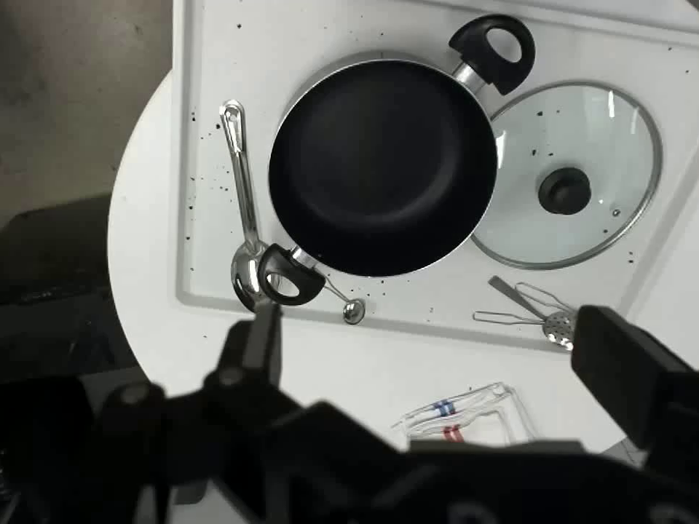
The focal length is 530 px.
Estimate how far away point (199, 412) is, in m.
0.113
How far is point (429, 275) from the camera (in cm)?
75.5
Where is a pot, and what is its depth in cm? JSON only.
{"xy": [384, 159], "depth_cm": 67.9}
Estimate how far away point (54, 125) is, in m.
1.484
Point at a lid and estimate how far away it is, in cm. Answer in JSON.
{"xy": [577, 140], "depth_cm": 65.8}
